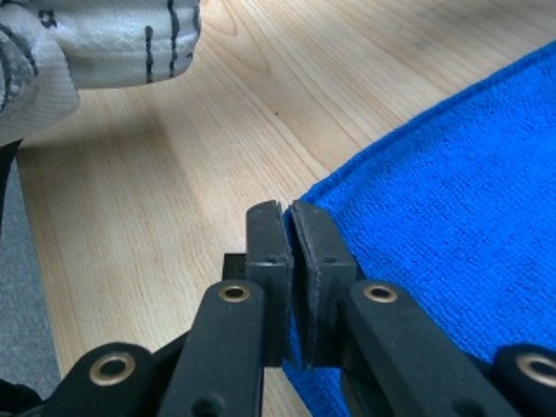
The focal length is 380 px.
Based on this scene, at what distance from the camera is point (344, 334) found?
0.242 feet

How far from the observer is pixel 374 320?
0.063 metres

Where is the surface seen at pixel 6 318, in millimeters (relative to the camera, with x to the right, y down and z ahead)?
(-598, 243, 783)

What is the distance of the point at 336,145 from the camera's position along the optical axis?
16.2 cm

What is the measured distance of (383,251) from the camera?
4.68 inches

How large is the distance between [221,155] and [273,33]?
0.282 feet

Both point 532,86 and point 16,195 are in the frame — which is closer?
point 532,86

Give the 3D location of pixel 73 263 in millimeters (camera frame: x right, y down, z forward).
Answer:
(-80, 21, 142)

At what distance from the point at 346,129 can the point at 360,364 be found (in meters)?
0.117

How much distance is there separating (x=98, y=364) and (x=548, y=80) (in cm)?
19.9

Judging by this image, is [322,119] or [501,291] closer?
[501,291]

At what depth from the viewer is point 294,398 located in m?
0.094

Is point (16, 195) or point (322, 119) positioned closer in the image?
point (322, 119)

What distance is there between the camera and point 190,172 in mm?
160

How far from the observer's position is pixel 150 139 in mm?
172

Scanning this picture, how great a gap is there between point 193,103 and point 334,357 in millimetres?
143

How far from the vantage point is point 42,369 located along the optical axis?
73.2 cm

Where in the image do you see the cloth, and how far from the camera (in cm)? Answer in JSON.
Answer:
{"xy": [492, 174], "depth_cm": 14.8}

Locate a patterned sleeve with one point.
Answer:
(14, 59)
